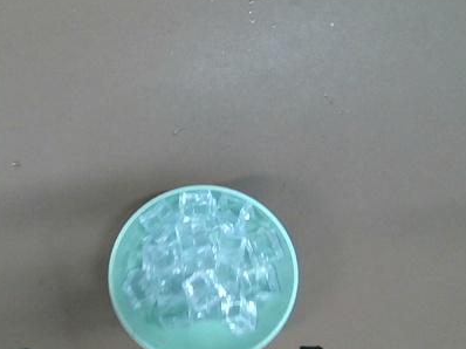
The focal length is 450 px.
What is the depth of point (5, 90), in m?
0.352
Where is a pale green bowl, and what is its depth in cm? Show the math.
Pixel: (201, 344)
Opposite edges: (109, 276), (297, 276)
Size in pixels = 297 − 109 = 188 px
Actual size ≈ 13.4 cm
Distance from the camera = focal length × actual size ÷ size in pixels = 450 × 13.4 ÷ 188 = 32.1 cm
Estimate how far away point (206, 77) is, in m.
0.349
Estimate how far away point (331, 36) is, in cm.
34.3
